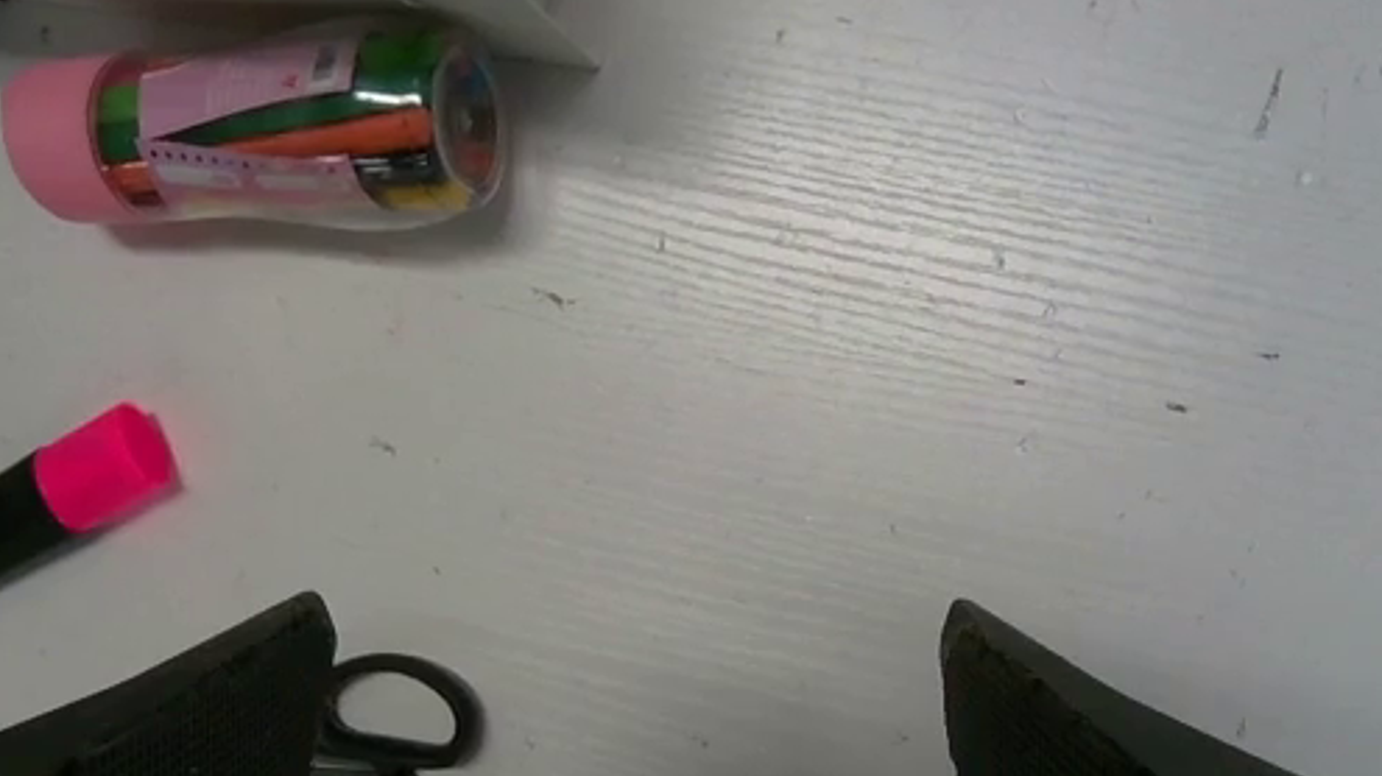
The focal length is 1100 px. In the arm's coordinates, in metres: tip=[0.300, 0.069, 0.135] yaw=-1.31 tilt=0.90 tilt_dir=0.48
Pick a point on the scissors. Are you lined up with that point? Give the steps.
Scissors: at (364, 769)
Going straight down, the gripper lands at: (784, 565)
Gap right in the picture: about -0.113 m
Gap up in the picture: about -0.059 m
Picture right, in the arm's axes = (cos(yaw), sin(yaw)) = (cos(-1.31), sin(-1.31)) = (0.258, -0.966)
Picture up, in the arm's axes = (-sin(yaw), cos(yaw)) = (0.966, 0.258)
Move = gap right * picture right + gap up * picture up = -0.113 * (0.258, -0.966) + (-0.059) * (0.966, 0.258) = (-0.086, 0.094) m
New position = tip + move = (0.300, 0.069) + (-0.086, 0.094) = (0.214, 0.163) m
Length of the move = sqrt((-0.086)^2 + 0.094^2) = 0.127 m
Lined up (within 0.02 m)? 0.127 >= 0.02, so no
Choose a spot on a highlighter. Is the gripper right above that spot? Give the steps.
Highlighter: at (110, 467)
Going straight down, the gripper lands at: (784, 565)
Gap right in the picture: about -0.185 m
Gap up in the picture: about 0.023 m
Picture right, in the arm's axes = (cos(yaw), sin(yaw)) = (cos(-1.31), sin(-1.31)) = (0.258, -0.966)
Picture up, in the arm's axes = (-sin(yaw), cos(yaw)) = (0.966, 0.258)
Move = gap right * picture right + gap up * picture up = -0.185 * (0.258, -0.966) + 0.023 * (0.966, 0.258) = (-0.026, 0.185) m
New position = tip + move = (0.300, 0.069) + (-0.026, 0.185) = (0.274, 0.254) m
Length of the move = sqrt((-0.026)^2 + 0.185^2) = 0.187 m
Lined up (within 0.02 m)? 0.187 >= 0.02, so no
